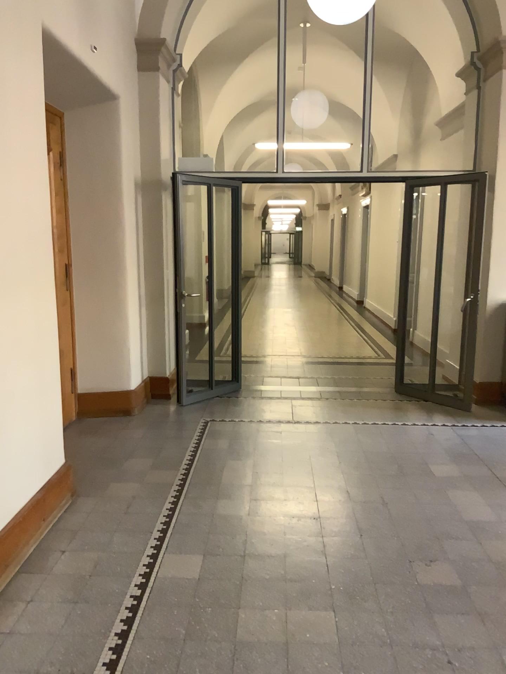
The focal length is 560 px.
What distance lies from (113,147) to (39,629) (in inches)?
141

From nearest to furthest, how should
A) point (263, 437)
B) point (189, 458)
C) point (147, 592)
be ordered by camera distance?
point (147, 592) < point (189, 458) < point (263, 437)

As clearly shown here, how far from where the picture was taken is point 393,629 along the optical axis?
224 centimetres

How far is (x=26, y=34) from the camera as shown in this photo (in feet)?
8.83

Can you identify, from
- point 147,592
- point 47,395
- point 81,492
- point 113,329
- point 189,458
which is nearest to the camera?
point 147,592

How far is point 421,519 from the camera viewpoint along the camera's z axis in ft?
10.2

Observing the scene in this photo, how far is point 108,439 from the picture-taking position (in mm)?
4301

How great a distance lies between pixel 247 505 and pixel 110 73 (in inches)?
132

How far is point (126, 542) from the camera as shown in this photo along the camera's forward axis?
2.85 metres

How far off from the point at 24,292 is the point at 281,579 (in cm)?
185

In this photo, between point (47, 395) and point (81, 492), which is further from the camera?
point (81, 492)

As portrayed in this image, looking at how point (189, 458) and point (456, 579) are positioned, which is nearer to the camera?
point (456, 579)

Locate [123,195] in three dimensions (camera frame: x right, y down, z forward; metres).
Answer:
(-1.09, -1.15, 4.80)

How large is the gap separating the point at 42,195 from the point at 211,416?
2.56 metres

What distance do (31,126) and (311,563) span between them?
8.21 feet

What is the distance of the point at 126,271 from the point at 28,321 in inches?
82.9

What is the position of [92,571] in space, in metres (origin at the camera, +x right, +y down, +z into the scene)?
(-0.74, 1.12, 2.60)

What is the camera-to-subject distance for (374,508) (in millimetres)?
3236

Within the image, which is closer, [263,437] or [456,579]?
[456,579]

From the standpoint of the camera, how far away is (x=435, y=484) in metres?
3.56

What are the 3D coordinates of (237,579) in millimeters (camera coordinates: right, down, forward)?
(-67, 1139, 2561)

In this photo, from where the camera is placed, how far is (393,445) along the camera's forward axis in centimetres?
421

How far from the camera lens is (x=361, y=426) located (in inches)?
181
